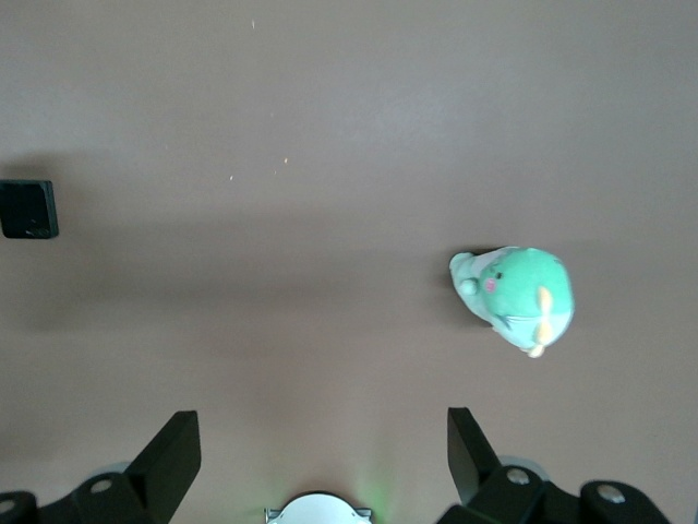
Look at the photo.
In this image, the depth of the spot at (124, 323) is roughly 25.7 in.
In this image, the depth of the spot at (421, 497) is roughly 29.0 in.
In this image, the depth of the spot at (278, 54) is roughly 22.1 in.
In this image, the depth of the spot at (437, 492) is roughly 28.9 in.
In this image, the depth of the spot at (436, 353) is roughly 26.3 in.
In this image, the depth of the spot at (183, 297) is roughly 25.3 in.
